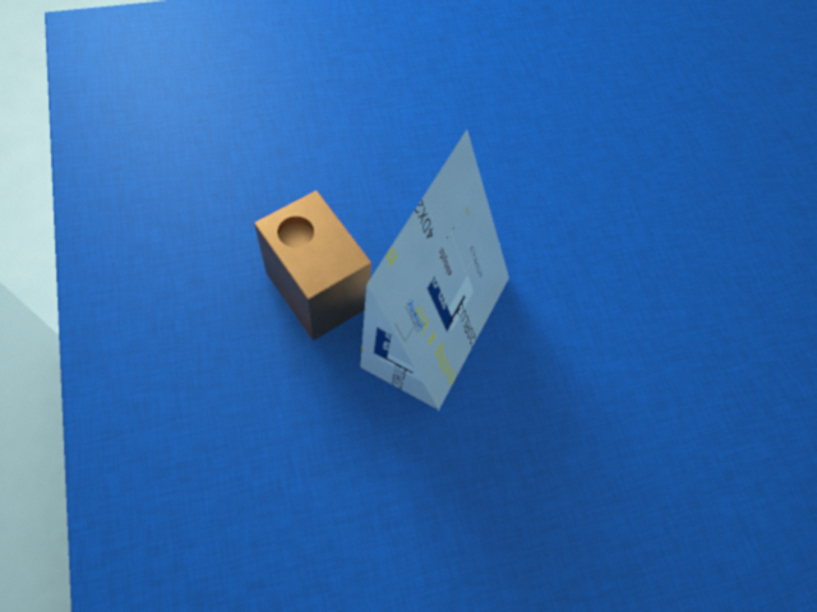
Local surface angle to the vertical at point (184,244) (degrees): 90
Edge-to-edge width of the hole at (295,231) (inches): 0.9
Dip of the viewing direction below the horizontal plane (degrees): 65
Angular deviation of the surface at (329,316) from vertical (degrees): 0
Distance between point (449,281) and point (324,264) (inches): 3.2
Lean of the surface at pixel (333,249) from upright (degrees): 90
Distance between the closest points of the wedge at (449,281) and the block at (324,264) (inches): 0.7
